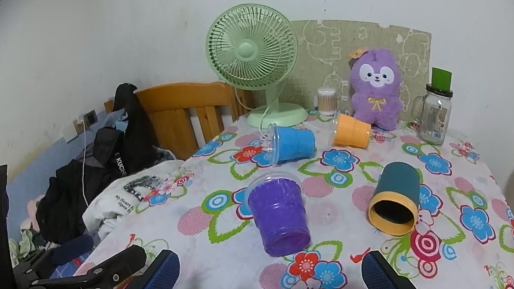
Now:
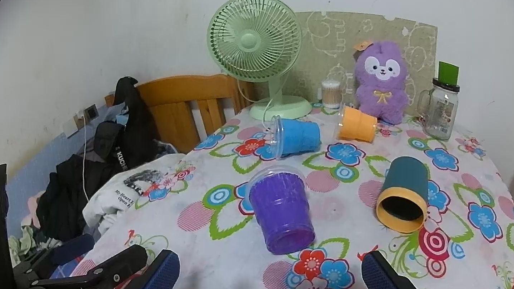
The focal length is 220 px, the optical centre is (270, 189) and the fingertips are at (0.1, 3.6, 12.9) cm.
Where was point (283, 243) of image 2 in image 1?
[279, 246]
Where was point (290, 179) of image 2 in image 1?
[289, 185]
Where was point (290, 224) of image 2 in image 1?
[287, 227]
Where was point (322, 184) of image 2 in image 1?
[316, 190]
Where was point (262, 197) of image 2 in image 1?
[262, 201]
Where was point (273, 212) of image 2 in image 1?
[271, 215]
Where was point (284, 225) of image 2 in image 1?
[281, 228]
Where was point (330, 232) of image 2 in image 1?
[324, 235]
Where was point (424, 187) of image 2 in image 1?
[416, 191]
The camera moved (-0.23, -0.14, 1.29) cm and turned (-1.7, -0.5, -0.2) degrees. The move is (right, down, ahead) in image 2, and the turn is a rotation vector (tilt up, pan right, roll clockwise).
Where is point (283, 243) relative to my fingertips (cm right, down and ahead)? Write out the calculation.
In image 1: (279, 246)
Lens distortion: small
With the camera's turn undone = (279, 246) rotated by (1.7, 0.5, 0.2) degrees = (281, 239)
Shift in y = 239 - 243 = -4 px, too small to triangulate
Depth by eye: about 22.9 cm
Right of the camera: about 1.3 cm
Down from the camera: about 5.8 cm
Offset = (right, down, depth) - fingertips = (1.3, 5.8, 22.9) - (0.1, 3.6, 12.9) = (1.2, 2.2, 10.0) cm
If I closed now, would that point be between the fingertips? no
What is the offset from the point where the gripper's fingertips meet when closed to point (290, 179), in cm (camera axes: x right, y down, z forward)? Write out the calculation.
In image 1: (289, 185)
Lens distortion: small
With the camera's turn undone = (289, 185) rotated by (1.7, 0.5, 0.2) degrees = (291, 179)
Shift in x = 291 - 290 = 1 px, too small to triangulate
Depth by eye: about 24.4 cm
Right of the camera = (x - centre x) * depth / focal length = (290 - 270) * 24.4 / 220 = 2.2 cm
Down from the camera = (y - centre y) * depth / focal length = (179 - 189) * 24.4 / 220 = -1.1 cm
Offset = (right, down, depth) - fingertips = (2.2, -1.1, 24.4) - (0.1, 3.6, 12.9) = (2.1, -4.7, 11.5) cm
If I closed now, would that point be between the fingertips? no
